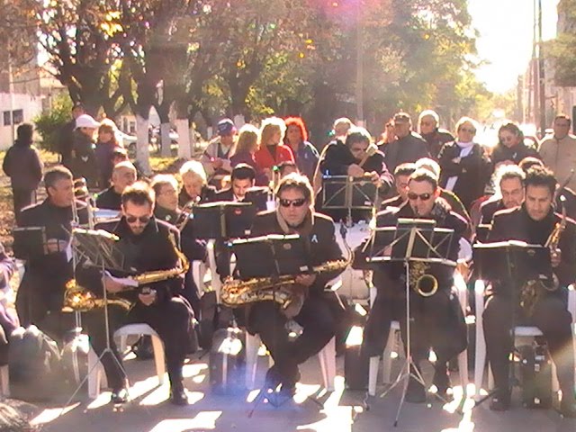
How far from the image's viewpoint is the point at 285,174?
8.72 meters

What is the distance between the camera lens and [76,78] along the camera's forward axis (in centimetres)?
2084

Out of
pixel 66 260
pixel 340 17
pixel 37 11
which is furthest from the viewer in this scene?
pixel 340 17

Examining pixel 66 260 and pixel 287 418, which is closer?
pixel 287 418

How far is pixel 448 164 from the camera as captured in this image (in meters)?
9.80

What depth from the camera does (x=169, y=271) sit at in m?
6.09

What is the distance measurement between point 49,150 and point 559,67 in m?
18.3

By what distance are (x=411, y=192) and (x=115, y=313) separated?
81.5 inches

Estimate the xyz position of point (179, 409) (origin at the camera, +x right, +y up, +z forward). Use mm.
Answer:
(-685, -1226, 5961)

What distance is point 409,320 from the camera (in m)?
5.86

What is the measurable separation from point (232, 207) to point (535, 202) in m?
2.29

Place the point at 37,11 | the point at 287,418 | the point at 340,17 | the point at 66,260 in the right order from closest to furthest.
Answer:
the point at 287,418 → the point at 66,260 → the point at 37,11 → the point at 340,17

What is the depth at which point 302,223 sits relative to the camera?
6.13 metres

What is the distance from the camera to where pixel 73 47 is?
20703 mm

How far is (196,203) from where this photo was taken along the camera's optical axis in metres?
7.80

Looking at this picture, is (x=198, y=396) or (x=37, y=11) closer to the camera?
(x=198, y=396)

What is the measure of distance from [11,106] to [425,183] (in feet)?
151

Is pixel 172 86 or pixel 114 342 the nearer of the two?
pixel 114 342

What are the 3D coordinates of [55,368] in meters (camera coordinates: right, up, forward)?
(-1.53, -1.00, 6.19)

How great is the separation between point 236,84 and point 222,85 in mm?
5675

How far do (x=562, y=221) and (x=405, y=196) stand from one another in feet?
5.03

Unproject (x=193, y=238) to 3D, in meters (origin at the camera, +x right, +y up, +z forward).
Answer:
(-0.75, -0.17, 7.46)

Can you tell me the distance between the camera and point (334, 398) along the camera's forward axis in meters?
6.16
